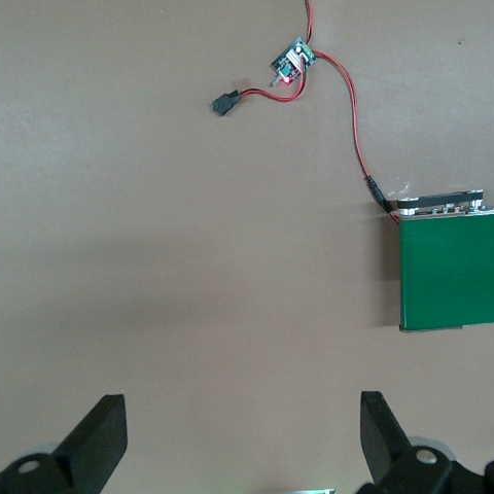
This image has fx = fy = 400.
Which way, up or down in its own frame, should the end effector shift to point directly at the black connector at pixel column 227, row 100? Up
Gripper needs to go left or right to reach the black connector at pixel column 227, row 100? left
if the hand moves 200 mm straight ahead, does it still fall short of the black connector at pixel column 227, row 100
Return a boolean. True
